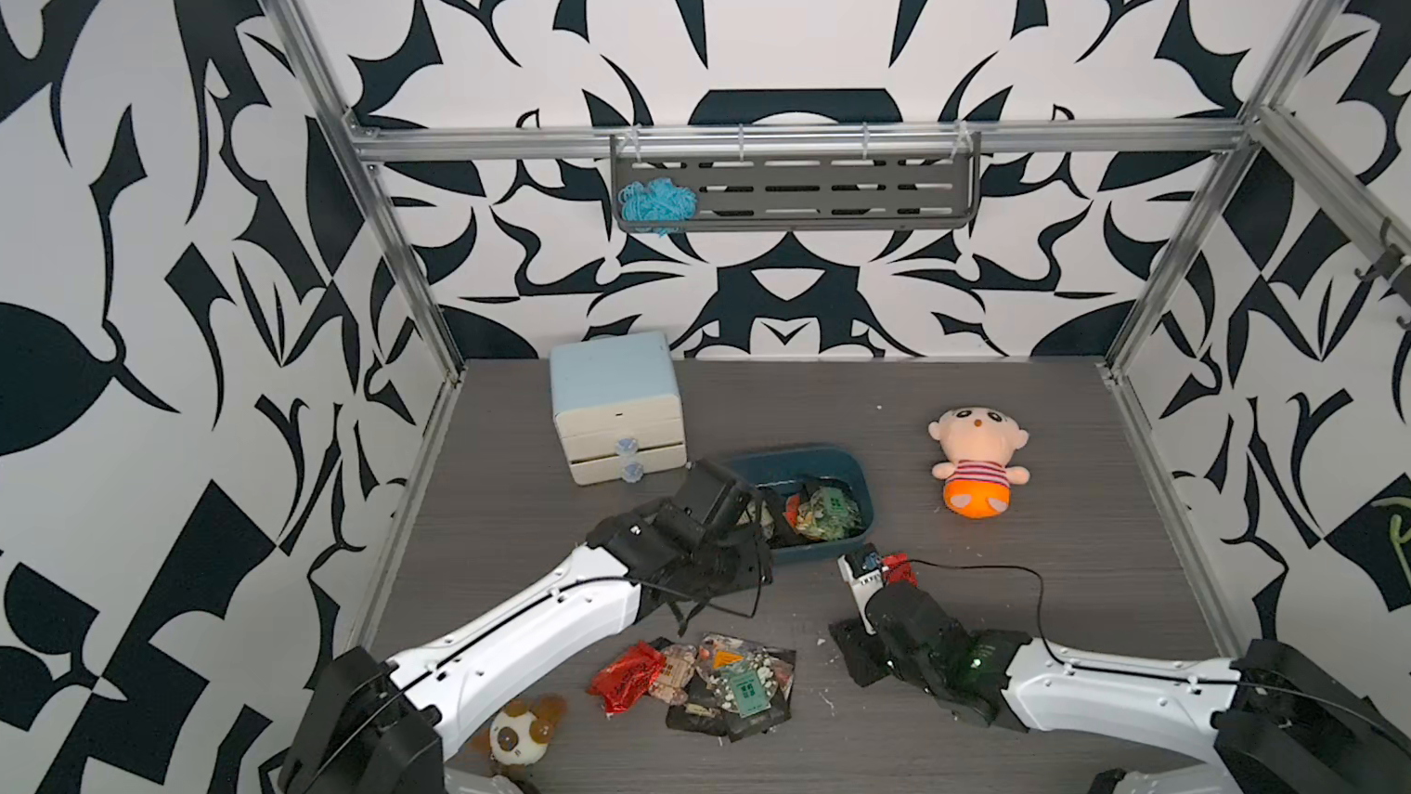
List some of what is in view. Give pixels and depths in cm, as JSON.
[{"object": "small blue cream drawer cabinet", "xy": [614, 398], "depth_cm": 96.7}, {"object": "plush doll orange pants", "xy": [981, 443], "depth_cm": 102.3}, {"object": "small brown white plush dog", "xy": [515, 737], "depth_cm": 80.3}, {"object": "blue crumpled item on shelf", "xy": [658, 201], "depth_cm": 92.0}]
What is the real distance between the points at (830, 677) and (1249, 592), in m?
0.584
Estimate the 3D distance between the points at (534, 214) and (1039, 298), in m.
0.817
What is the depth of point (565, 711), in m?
0.860
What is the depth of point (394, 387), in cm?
109.3
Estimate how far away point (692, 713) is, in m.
0.850
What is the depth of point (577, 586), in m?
0.530
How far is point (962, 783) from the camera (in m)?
0.805
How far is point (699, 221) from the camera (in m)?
0.951
